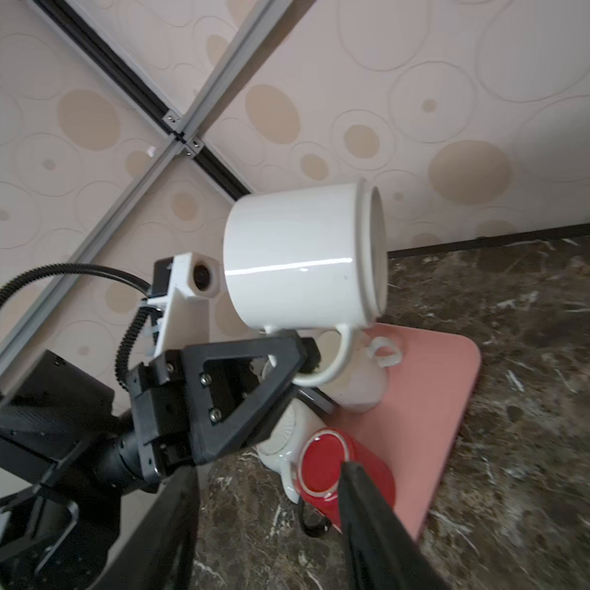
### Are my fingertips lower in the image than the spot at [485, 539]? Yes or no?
no

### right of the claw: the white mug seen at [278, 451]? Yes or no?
yes

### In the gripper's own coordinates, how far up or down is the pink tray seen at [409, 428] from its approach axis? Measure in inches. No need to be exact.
down by 10 in

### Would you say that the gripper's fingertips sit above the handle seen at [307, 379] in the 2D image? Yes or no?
no

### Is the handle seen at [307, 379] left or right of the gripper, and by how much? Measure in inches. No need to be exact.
right by 1 in

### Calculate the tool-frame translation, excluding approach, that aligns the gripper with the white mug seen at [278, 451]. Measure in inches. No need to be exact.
right by 1 in, down by 11 in

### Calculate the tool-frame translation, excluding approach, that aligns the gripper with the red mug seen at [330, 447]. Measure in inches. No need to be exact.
right by 3 in, down by 9 in

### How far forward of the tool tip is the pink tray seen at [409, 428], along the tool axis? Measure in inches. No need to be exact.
9 in

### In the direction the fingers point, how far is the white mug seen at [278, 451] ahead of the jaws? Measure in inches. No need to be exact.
9 in

